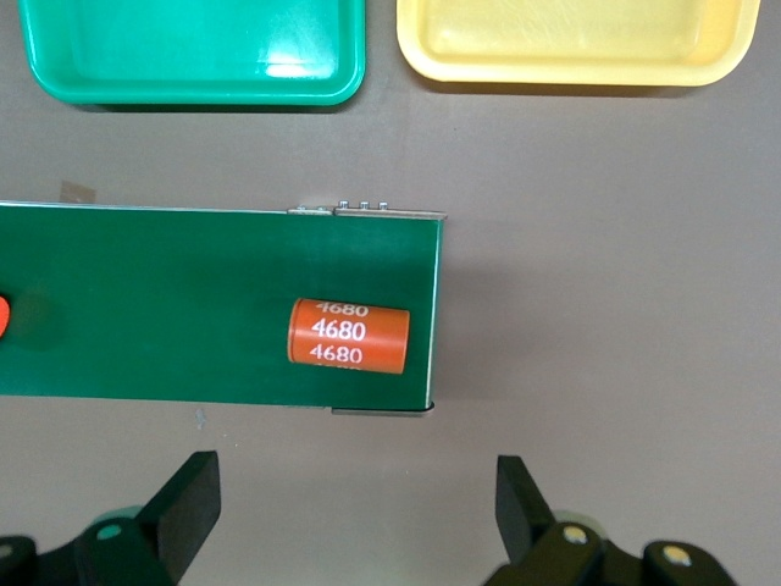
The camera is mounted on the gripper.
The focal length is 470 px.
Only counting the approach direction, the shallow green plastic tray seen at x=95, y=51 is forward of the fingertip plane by 9 in.
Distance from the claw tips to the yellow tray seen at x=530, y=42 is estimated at 14 in.
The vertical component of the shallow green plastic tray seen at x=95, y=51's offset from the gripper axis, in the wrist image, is 9 in up.
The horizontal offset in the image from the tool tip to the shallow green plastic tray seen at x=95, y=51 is 9 in to the left.
